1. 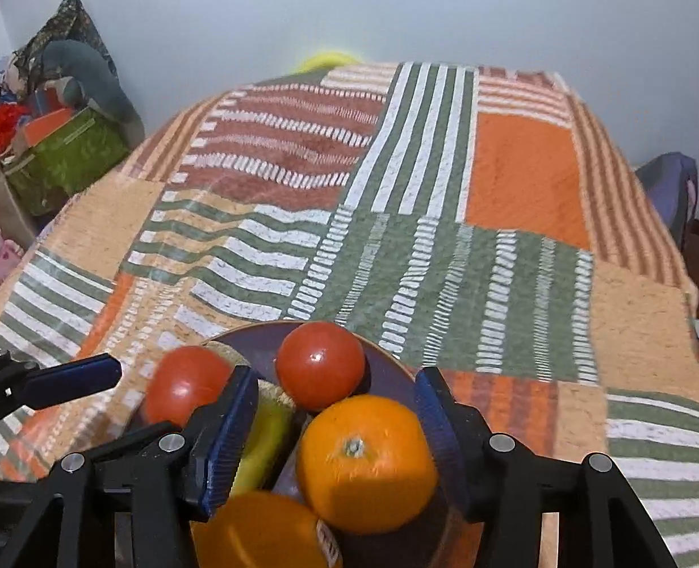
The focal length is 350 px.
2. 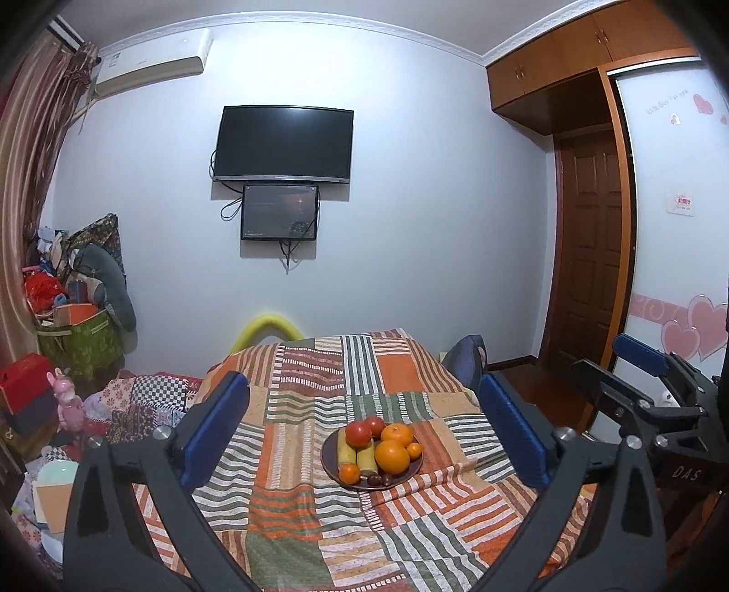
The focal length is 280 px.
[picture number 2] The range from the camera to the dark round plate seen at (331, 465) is 44cm.
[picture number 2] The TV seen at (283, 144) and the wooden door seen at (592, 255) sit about 220cm from each other.
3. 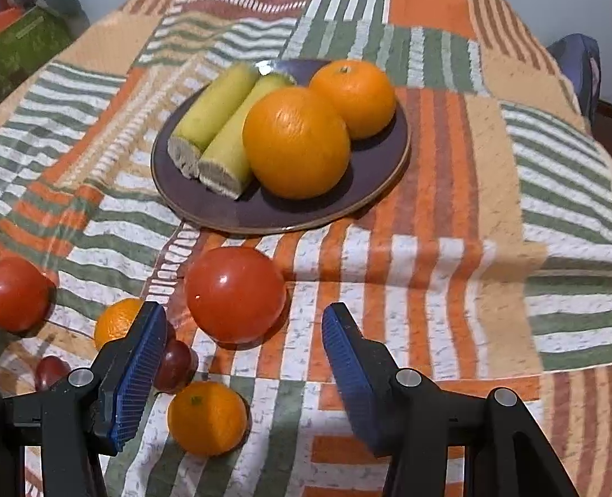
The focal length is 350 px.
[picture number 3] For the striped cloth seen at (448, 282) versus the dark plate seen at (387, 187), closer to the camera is the striped cloth.
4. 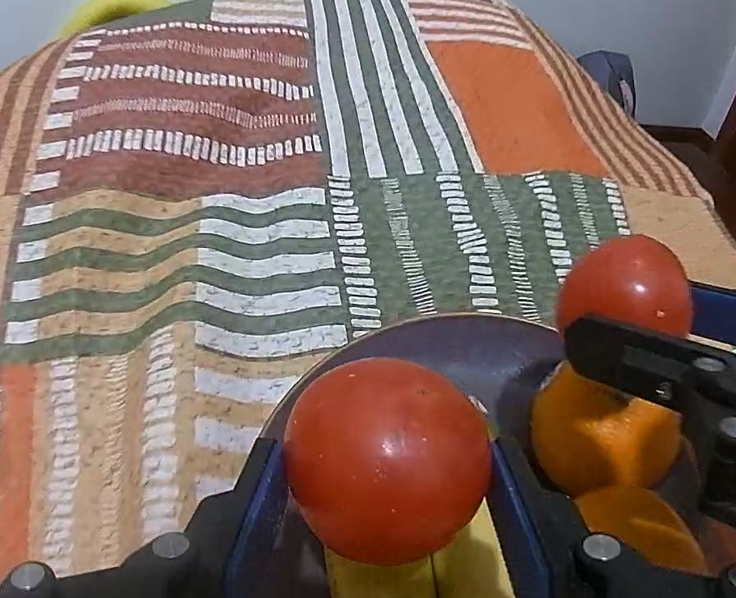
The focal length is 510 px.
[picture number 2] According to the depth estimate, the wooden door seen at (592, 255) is 156cm from the camera.
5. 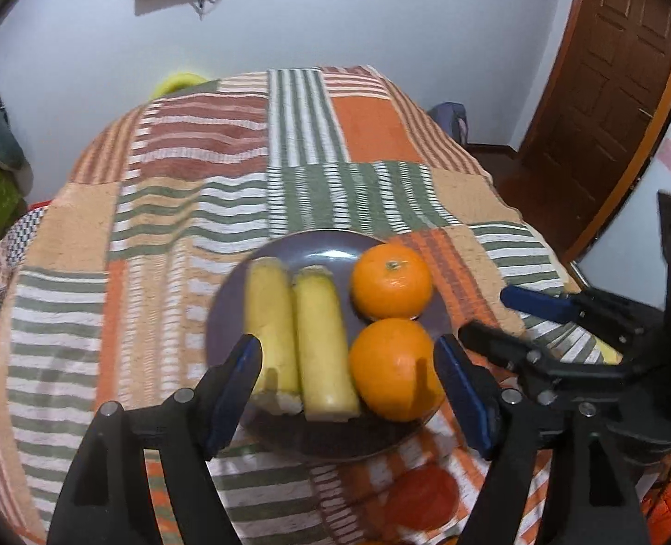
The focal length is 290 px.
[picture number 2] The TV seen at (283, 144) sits 126cm from the camera.
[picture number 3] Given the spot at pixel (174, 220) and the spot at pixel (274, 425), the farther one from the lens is the spot at pixel (174, 220).
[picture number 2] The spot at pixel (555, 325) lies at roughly 193cm from the camera.
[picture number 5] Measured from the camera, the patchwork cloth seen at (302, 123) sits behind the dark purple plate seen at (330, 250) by 13cm.
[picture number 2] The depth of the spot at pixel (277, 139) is 125cm.
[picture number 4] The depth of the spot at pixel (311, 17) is 40cm.
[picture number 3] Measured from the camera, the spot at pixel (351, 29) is 34cm away.
